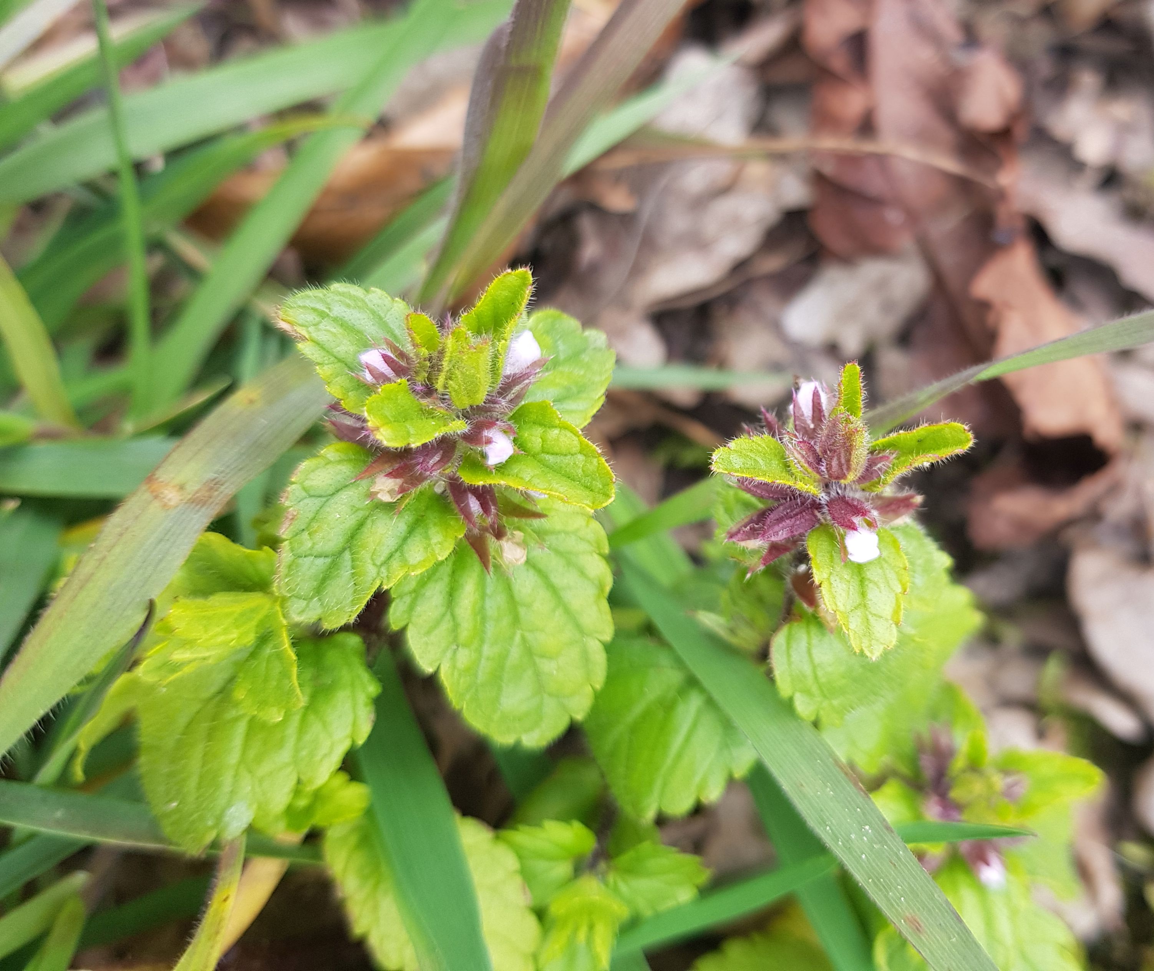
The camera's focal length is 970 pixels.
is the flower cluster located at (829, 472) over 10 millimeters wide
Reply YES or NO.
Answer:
YES
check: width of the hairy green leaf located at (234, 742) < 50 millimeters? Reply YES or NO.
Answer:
YES
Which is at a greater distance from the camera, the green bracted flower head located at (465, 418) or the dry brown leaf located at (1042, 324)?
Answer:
the dry brown leaf
